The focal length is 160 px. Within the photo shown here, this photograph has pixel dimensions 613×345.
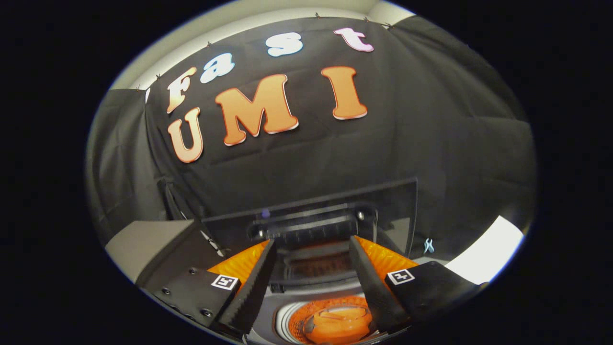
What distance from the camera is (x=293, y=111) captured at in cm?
65.2

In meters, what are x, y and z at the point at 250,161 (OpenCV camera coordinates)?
(-0.296, -0.098, 0.735)

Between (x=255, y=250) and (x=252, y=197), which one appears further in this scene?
(x=252, y=197)

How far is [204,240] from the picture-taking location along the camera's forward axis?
0.791 feet

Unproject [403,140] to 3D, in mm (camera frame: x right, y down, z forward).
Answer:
(474, -227, 677)

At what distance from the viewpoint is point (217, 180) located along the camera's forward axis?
78.3 centimetres

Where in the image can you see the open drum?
(335, 321)

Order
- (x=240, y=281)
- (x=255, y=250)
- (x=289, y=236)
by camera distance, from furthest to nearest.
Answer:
(x=289, y=236), (x=255, y=250), (x=240, y=281)

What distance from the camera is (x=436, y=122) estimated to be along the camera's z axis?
2.009 ft

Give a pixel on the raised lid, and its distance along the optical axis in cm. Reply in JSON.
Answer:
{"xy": [311, 211], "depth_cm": 22.4}

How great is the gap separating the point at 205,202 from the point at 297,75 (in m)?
1.020

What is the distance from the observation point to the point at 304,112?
2.143 ft

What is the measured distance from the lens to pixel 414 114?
0.623 meters

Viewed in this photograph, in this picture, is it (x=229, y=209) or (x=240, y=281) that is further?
(x=229, y=209)

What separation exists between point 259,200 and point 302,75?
2.532 ft

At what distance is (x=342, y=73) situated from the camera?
1.917 feet

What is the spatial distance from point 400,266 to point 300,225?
0.160m

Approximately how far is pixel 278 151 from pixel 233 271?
0.679 metres

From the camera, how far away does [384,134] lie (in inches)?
26.57
